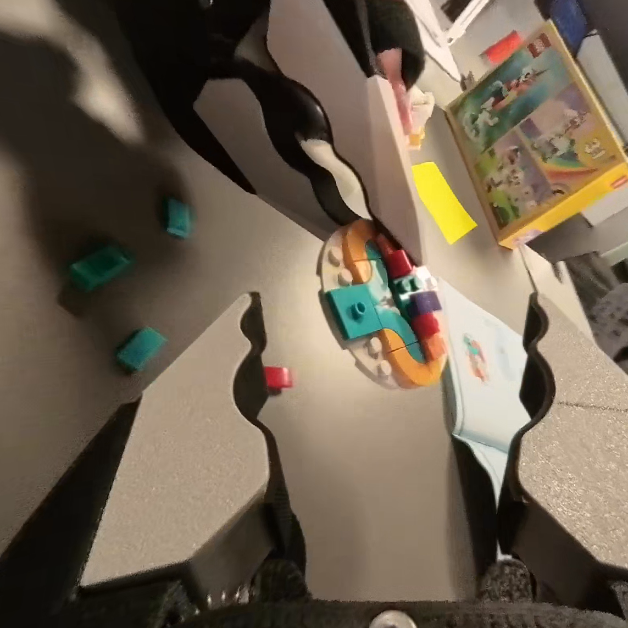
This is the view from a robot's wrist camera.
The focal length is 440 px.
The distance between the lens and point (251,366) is 106 mm.
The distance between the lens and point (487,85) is 489 mm.
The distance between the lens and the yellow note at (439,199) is 406 mm.
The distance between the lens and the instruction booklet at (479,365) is 310 mm.
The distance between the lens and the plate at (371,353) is 138 mm.
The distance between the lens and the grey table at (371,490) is 201 mm.
